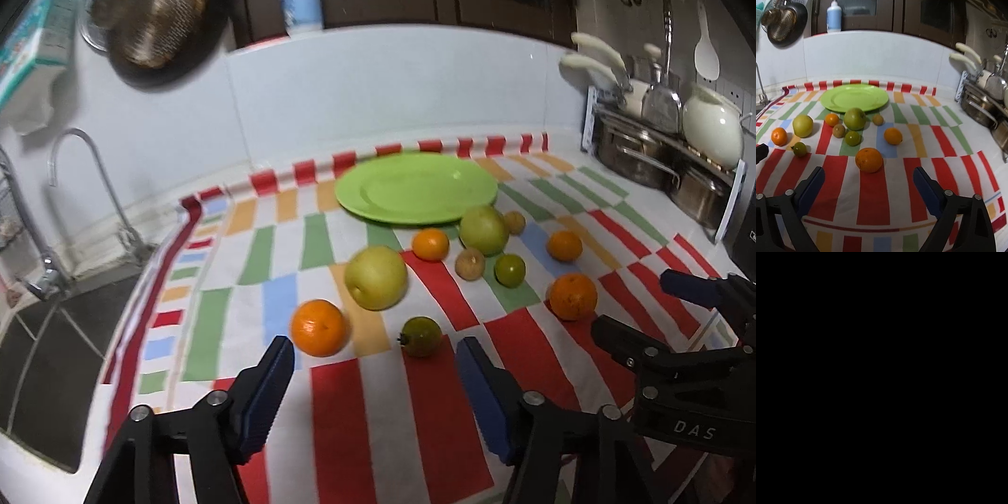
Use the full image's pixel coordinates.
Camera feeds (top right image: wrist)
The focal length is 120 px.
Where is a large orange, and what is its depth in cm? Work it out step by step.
Location: (869, 159)
Endpoints: (855, 160), (883, 160)
Size in pixels = 883 - 855 = 28 px
Actual size ≈ 4.3 cm
Distance from the camera = focal length × actual size / size in pixels = 120 × 4.3 / 28 = 18.4 cm
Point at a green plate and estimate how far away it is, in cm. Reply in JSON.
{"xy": [854, 99], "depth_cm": 37.5}
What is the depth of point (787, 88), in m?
0.440
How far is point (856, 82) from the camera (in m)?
0.443
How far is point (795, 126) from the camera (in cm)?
21.5
